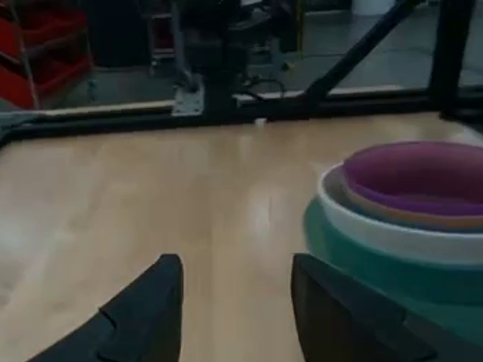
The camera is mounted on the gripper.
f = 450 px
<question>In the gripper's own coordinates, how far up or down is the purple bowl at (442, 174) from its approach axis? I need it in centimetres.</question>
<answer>The TCP, moving up or down in the gripper frame to center on the purple bowl at (442, 174), needs to go 4.4 cm down.</answer>
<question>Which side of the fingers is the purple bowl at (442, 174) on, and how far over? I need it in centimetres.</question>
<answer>The arm's lateral step to align the jaws with the purple bowl at (442, 174) is 17.0 cm to the right.</answer>
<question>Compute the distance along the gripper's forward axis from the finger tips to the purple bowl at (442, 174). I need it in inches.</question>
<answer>The approach depth from the fingertips to the purple bowl at (442, 174) is about 8.8 in.</answer>
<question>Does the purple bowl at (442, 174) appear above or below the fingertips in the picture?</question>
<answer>The purple bowl at (442, 174) appears above the fingertips in the picture.</answer>
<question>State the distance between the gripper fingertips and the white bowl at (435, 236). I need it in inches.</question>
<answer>The white bowl at (435, 236) is located 6.8 in from the end effector's fingertips.</answer>
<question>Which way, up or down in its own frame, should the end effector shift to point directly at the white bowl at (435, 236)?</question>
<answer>In the gripper's own frame, the vertical direction toward the white bowl at (435, 236) is down.</answer>
